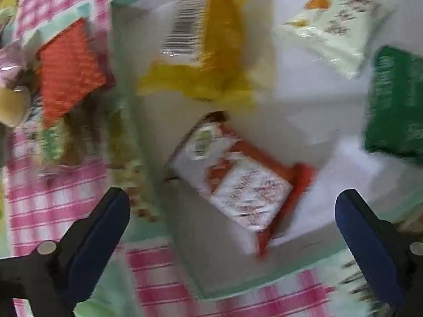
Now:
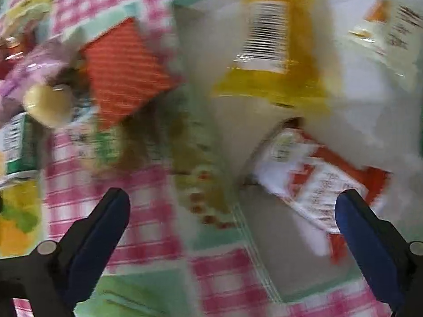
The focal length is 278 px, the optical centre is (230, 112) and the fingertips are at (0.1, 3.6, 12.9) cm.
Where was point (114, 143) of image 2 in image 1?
[57, 140]
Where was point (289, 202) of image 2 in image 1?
[208, 197]
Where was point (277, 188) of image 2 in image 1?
[197, 182]
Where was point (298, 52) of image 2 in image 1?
[218, 45]
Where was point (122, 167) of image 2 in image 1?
[64, 162]
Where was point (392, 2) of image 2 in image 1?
out of view
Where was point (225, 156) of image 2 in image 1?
[150, 151]
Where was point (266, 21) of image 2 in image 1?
[187, 15]
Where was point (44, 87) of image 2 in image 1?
[4, 89]
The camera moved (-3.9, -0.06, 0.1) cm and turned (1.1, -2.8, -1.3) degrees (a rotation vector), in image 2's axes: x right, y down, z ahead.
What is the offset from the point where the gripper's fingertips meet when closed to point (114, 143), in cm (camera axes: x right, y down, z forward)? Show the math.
Match in image 1: (57, 140)
Lens distortion: too large to triangulate
Estimated depth: about 18.2 cm
Right of the camera: about -8.1 cm
Down from the camera: about 2.2 cm
Offset = (right, down, depth) - fingertips = (-8.1, 2.2, 18.2) - (0.1, 3.6, 12.9) = (-8.2, -1.4, 5.3) cm
Would the fingertips close on that exact spot? no
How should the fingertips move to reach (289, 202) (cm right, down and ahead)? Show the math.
Match in image 1: (208, 197)
Lens distortion: too large to triangulate
Estimated depth: about 14.5 cm
Right of the camera: about 3.3 cm
Down from the camera: about 5.0 cm
Offset = (right, down, depth) - fingertips = (3.3, 5.0, 14.5) - (0.1, 3.6, 12.9) = (3.2, 1.4, 1.6) cm
Would the fingertips close on that exact spot? maybe
